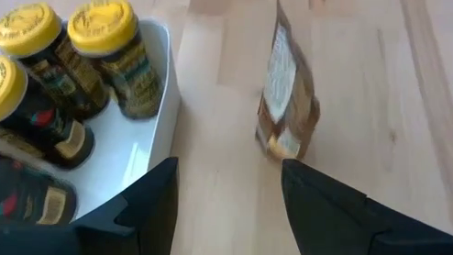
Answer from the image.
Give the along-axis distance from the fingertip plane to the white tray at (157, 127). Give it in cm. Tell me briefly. Roughly 11.1 centimeters ahead of the tips.
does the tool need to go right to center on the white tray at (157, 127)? No
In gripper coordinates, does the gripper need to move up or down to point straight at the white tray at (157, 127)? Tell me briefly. Go down.
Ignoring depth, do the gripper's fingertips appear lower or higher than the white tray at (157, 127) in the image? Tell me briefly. In the image, the gripper's fingertips appear lower than the white tray at (157, 127).
